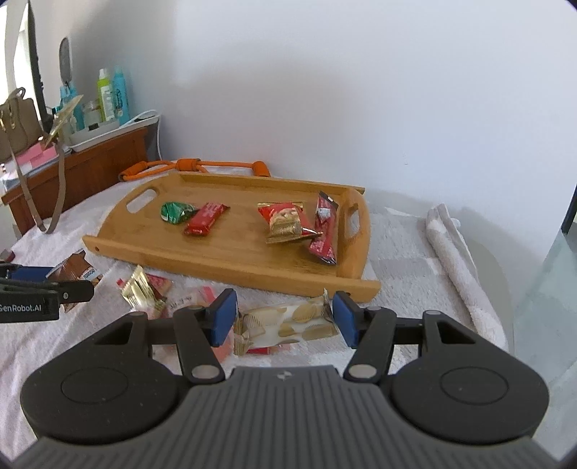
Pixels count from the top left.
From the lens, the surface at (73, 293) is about 15.6 cm away.
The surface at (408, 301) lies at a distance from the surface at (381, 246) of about 10.1 cm.
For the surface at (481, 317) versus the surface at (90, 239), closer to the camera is the surface at (481, 317).
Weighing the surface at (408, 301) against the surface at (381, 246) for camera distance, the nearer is the surface at (408, 301).
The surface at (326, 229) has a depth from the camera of 32.8 cm.
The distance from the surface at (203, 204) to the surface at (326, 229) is 20.4 cm.
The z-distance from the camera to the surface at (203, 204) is 41.5 cm.
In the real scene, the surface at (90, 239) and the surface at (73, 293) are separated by 17.2 cm, point to point.
